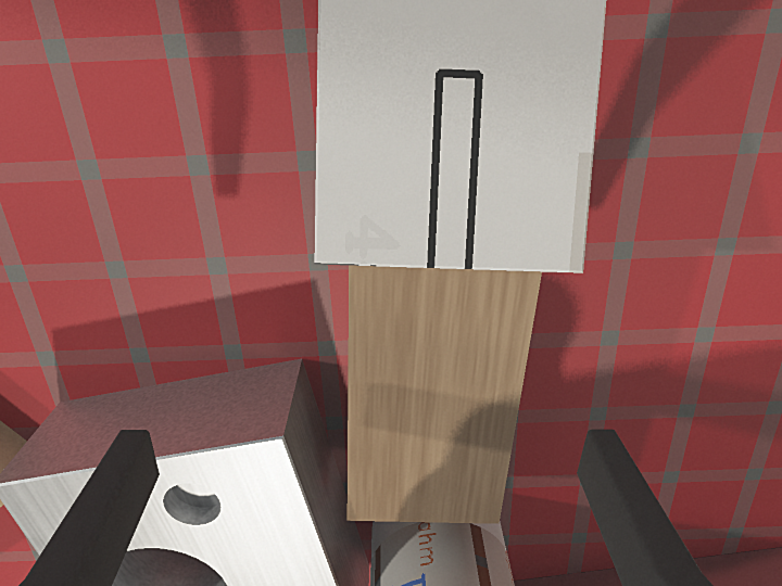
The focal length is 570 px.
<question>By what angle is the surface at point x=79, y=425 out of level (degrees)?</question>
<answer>90</answer>
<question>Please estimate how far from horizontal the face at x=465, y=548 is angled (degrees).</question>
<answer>90</answer>
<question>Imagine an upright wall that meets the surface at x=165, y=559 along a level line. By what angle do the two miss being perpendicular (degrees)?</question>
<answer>90</answer>
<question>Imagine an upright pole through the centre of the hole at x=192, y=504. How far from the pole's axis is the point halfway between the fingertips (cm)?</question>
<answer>5.5</answer>
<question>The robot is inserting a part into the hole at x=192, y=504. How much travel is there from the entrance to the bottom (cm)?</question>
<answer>0.6</answer>
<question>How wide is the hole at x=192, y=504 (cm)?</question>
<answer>1.4</answer>
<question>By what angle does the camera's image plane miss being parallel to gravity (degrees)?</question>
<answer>64</answer>
